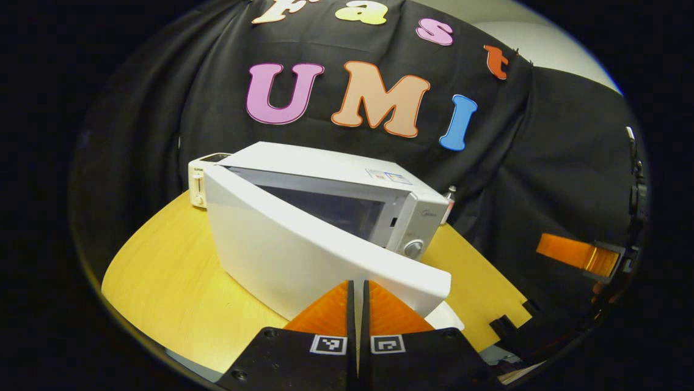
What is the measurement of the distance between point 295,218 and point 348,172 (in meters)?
0.192

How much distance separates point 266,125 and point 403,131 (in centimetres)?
55.0

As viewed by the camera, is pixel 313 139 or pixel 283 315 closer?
pixel 283 315

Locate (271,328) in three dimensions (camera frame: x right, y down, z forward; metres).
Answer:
(-0.038, 0.072, 0.068)

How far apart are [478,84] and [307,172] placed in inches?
34.65

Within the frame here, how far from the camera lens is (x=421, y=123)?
697 millimetres

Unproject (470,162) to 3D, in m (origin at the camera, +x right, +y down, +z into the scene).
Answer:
(0.544, -0.171, 0.734)

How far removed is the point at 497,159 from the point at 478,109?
0.955ft

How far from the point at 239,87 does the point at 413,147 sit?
2.641 ft

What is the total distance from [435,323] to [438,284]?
29.0 cm

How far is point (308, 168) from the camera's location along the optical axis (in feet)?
1.056

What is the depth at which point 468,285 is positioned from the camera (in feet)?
1.335

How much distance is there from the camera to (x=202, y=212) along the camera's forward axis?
19.49 inches

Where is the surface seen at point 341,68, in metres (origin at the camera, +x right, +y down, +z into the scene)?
(-0.029, -0.547, 0.594)

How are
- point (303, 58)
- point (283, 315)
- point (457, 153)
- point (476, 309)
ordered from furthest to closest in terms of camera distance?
point (457, 153), point (303, 58), point (476, 309), point (283, 315)

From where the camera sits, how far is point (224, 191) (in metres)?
0.200

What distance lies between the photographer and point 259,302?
0.283 metres

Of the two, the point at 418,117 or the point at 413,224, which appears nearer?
the point at 413,224

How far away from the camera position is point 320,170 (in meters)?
0.325

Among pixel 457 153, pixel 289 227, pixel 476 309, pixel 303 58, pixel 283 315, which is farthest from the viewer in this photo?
pixel 457 153

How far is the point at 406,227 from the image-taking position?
1.084ft

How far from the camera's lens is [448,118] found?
2.240ft

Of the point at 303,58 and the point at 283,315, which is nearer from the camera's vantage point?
the point at 283,315
